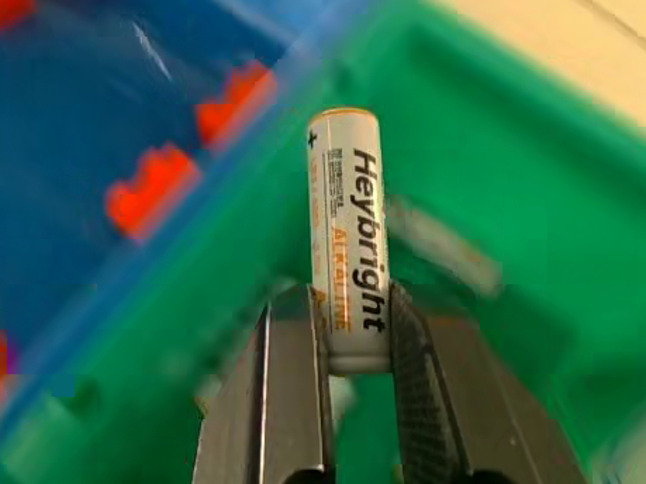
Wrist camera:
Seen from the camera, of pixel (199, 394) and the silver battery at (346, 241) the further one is pixel (199, 394).
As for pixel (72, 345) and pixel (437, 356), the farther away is pixel (72, 345).
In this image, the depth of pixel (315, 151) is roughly 10.9 cm.
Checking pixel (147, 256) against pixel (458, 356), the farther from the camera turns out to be pixel (147, 256).
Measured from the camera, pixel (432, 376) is 6.8 cm away.
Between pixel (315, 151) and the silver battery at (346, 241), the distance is 2.0 cm.
